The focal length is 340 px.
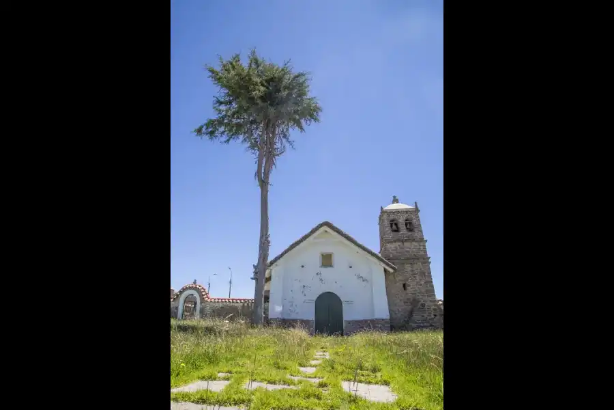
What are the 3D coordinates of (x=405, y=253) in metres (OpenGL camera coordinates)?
(6.05, -2.95, -21.11)

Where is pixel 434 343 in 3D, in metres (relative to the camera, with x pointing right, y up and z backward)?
(3.27, -3.54, -8.81)

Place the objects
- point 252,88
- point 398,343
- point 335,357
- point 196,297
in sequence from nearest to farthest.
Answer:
point 335,357 → point 398,343 → point 252,88 → point 196,297

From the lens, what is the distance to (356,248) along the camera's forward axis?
757 inches

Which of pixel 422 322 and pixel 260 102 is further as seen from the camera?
pixel 422 322

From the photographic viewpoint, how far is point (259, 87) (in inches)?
626

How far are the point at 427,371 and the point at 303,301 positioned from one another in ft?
44.6

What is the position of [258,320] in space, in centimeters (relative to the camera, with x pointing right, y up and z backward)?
(-208, -491, -1469)

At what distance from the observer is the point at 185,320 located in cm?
1356

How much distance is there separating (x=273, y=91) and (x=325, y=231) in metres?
8.18

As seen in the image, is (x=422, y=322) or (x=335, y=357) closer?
(x=335, y=357)

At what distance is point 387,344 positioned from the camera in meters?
9.18

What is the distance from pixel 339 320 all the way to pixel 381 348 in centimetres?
1006

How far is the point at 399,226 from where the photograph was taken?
2202 centimetres

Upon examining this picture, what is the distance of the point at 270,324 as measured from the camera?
16766mm

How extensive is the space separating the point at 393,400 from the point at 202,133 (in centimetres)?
1591

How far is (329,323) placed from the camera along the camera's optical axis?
1825cm

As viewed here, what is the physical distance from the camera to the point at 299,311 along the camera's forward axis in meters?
18.2

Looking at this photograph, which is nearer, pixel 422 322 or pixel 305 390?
pixel 305 390

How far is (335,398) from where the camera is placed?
3.92 m

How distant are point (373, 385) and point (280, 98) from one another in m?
14.3

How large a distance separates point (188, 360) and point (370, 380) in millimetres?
2810

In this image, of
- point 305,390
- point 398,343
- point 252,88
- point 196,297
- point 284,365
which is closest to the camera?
point 305,390
